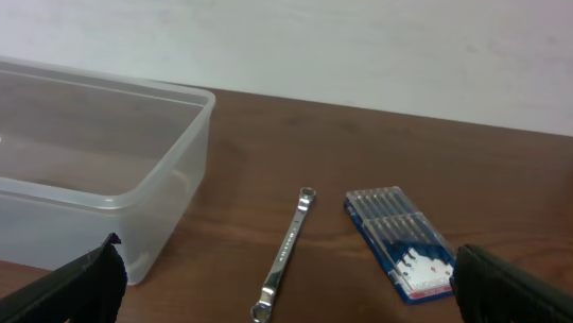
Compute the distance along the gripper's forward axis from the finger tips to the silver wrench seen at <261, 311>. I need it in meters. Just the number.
0.116
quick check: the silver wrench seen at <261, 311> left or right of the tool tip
left
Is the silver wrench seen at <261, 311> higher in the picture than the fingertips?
no
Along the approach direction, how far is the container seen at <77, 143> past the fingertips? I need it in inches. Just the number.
11.9
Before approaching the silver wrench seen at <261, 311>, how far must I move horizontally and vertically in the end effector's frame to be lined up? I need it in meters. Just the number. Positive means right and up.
(-0.019, -0.154)
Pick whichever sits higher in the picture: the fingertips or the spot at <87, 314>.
the fingertips
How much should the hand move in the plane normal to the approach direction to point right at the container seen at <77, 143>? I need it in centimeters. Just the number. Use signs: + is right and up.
(-25.1, -9.6)
